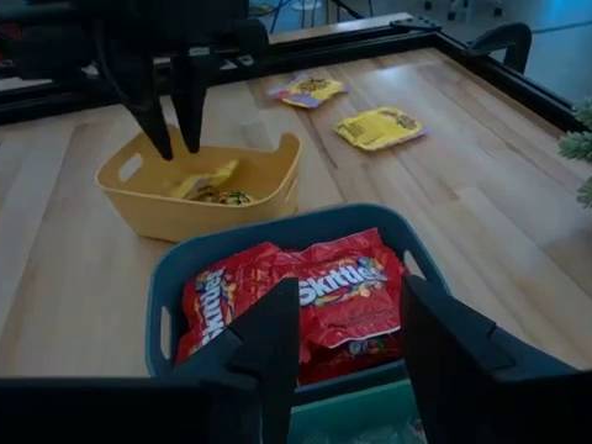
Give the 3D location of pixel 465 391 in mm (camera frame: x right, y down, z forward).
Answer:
(28, 28, 66)

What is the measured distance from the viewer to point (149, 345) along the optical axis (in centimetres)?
19.6

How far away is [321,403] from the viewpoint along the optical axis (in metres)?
0.19

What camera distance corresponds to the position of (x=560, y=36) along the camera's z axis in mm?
2873

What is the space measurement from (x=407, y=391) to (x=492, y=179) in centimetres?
24.3

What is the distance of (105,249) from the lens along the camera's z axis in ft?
1.11

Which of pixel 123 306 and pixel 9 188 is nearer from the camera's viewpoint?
pixel 123 306

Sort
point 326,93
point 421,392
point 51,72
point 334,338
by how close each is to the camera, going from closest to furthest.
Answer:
point 421,392 → point 334,338 → point 51,72 → point 326,93

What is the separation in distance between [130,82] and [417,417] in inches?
10.75

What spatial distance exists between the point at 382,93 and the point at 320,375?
1.330 feet

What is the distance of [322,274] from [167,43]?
0.643ft

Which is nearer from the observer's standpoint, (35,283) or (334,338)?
(334,338)

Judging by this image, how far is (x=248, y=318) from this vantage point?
7.9cm

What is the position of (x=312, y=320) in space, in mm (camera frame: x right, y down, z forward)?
(8, 48, 195)

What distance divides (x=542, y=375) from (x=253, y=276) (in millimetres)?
181

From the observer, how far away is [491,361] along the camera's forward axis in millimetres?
61

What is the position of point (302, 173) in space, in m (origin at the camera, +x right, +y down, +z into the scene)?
(0.007, -0.047, 0.394)

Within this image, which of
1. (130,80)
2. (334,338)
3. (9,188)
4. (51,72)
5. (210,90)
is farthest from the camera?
(210,90)

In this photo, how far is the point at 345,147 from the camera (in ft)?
1.39

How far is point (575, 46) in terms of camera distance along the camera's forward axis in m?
2.72

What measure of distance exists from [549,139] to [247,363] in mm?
442

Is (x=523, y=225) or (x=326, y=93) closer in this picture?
(x=523, y=225)

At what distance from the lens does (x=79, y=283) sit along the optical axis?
0.31 metres
